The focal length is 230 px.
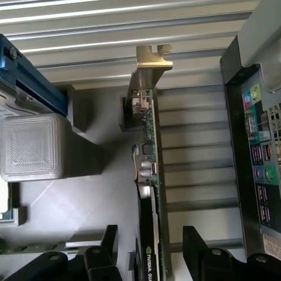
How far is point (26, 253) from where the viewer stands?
0.202m

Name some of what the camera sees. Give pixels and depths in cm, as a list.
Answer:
- computer case [249, 76]: 21.1 cm
- gpu [151, 169]: 16.1 cm
- grey holder [80, 205]: 22.9 cm

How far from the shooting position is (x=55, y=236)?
22.4 centimetres

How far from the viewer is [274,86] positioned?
0.179 meters

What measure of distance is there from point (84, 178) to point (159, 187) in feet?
0.339

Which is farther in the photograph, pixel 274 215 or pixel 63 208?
pixel 63 208

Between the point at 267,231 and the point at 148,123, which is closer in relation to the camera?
the point at 148,123

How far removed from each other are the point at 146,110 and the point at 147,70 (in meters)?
0.046

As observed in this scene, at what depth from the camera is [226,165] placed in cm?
23.7

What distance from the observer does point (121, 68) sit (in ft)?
0.834

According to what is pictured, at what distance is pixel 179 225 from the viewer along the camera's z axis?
23.0 cm

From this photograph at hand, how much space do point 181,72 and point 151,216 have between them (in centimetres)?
16.2

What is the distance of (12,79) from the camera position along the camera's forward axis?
12.2cm

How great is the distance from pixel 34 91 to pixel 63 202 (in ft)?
0.409

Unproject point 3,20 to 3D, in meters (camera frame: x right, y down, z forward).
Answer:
(-0.162, -0.142, 0.265)

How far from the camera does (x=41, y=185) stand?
0.230m

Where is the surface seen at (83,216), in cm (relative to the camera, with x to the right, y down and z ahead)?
(-5.7, 7.7, 22.7)
